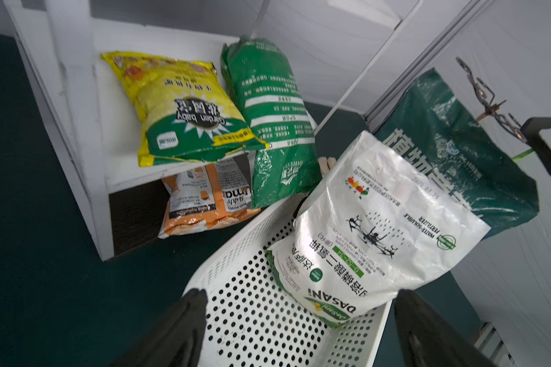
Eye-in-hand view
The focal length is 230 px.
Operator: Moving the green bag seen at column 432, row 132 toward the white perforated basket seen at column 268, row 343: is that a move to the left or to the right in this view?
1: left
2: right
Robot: 1
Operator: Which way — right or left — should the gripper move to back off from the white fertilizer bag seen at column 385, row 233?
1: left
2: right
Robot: 1
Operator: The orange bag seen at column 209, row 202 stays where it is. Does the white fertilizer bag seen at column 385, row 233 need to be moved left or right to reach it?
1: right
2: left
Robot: 2
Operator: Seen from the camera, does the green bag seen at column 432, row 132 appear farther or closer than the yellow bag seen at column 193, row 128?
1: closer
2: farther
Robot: 2
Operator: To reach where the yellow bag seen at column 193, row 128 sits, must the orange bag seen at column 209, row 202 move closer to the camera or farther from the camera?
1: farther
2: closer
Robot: 2
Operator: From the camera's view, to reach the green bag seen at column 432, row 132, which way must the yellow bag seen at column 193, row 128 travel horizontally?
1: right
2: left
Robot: 1
